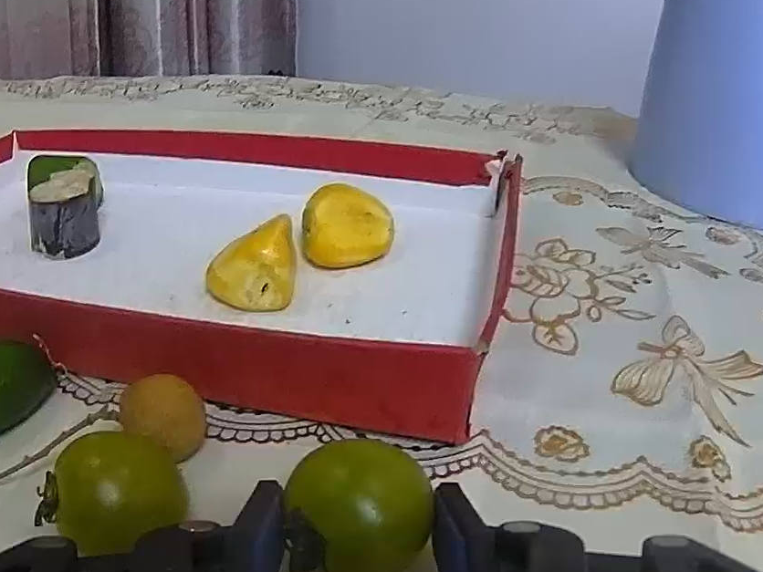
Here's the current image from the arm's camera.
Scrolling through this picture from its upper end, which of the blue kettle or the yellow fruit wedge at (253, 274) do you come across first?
the blue kettle
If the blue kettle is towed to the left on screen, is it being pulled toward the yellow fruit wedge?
yes
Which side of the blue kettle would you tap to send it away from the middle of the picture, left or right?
left
